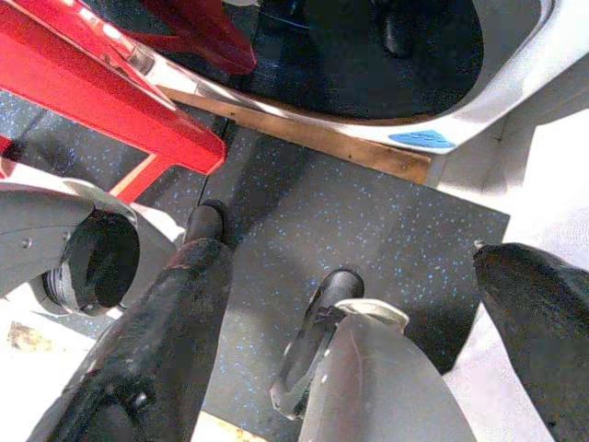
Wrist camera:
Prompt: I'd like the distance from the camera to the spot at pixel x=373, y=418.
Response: Along the camera's viewing axis, the spot at pixel x=373, y=418 is 13.1 centimetres out.

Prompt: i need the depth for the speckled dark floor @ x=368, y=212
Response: The speckled dark floor @ x=368, y=212 sits 60.9 centimetres from the camera.

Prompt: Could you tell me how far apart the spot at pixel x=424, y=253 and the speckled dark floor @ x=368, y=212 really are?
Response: Taking depth into account, the spot at pixel x=424, y=253 and the speckled dark floor @ x=368, y=212 are 11.0 centimetres apart.

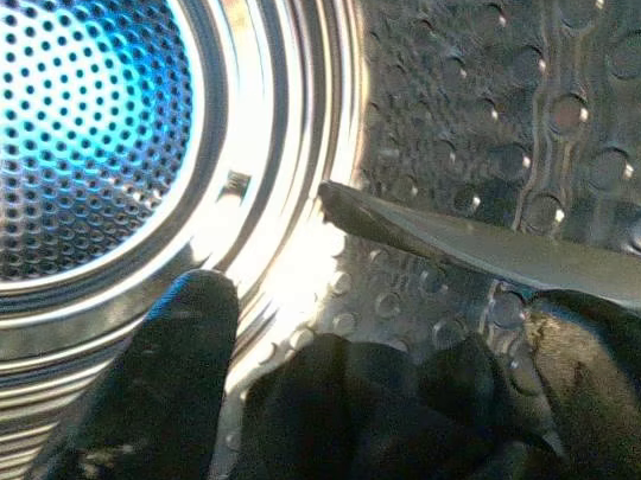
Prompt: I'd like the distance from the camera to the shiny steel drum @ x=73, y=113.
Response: Along the camera's viewing axis, the shiny steel drum @ x=73, y=113 is 42.9 centimetres out.

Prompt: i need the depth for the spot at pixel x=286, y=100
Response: The spot at pixel x=286, y=100 sits 47.7 centimetres from the camera.

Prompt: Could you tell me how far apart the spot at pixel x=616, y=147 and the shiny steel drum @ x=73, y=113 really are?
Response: Taking depth into account, the spot at pixel x=616, y=147 and the shiny steel drum @ x=73, y=113 are 41.8 centimetres apart.

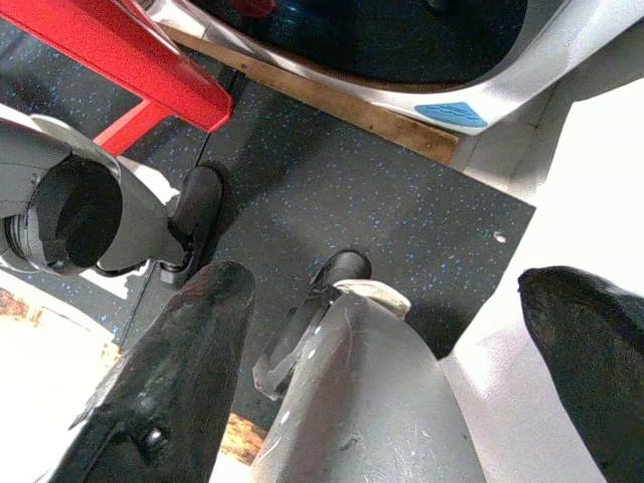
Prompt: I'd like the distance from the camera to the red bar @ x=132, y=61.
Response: Along the camera's viewing axis, the red bar @ x=132, y=61 is 43.1 centimetres out.

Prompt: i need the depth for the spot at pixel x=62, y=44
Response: The spot at pixel x=62, y=44 sits 37.3 centimetres from the camera.

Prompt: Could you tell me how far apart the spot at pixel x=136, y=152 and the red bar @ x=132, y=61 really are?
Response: Taking depth into account, the spot at pixel x=136, y=152 and the red bar @ x=132, y=61 are 23.9 centimetres apart.

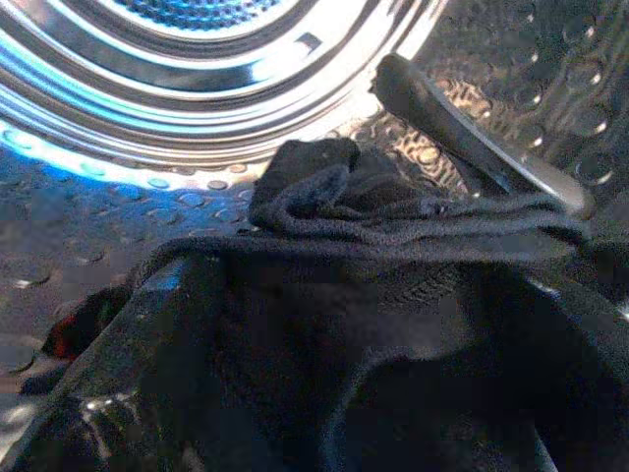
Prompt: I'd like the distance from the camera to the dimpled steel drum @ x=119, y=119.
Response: Along the camera's viewing axis, the dimpled steel drum @ x=119, y=119 is 42.7 centimetres out.

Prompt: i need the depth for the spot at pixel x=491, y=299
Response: The spot at pixel x=491, y=299 sits 9.1 centimetres from the camera.

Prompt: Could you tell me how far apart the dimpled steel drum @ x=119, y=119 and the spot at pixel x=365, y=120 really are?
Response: Taking depth into account, the dimpled steel drum @ x=119, y=119 and the spot at pixel x=365, y=120 are 28.3 centimetres apart.

